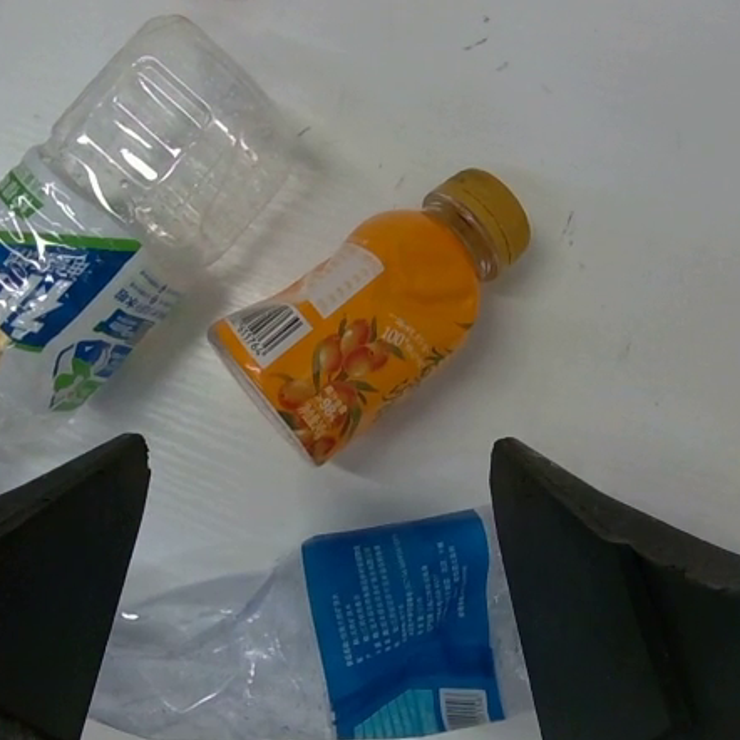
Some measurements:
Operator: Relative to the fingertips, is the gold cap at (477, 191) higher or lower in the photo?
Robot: higher
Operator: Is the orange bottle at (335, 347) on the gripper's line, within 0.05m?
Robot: yes
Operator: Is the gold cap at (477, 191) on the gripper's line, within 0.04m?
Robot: no
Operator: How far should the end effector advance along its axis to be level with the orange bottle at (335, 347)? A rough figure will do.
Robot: 6cm
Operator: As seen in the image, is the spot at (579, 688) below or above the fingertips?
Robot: below
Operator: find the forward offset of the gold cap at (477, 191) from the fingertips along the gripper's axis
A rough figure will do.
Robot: 12cm
